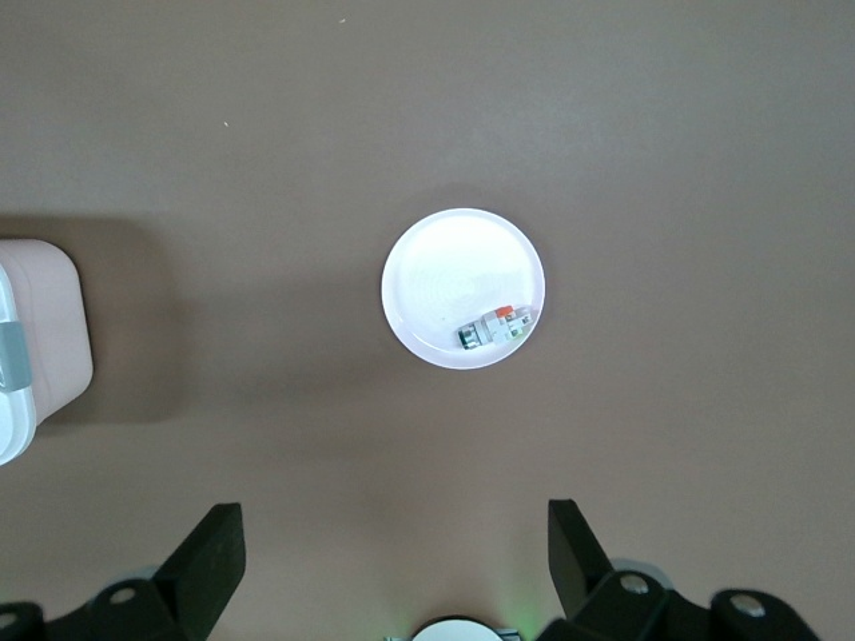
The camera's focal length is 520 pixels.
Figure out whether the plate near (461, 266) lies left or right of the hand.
My answer: right.
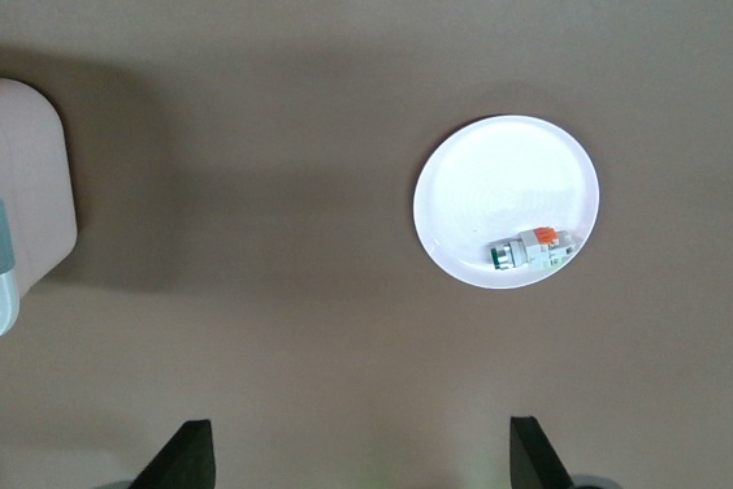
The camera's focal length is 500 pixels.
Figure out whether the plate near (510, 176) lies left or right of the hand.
My answer: right.
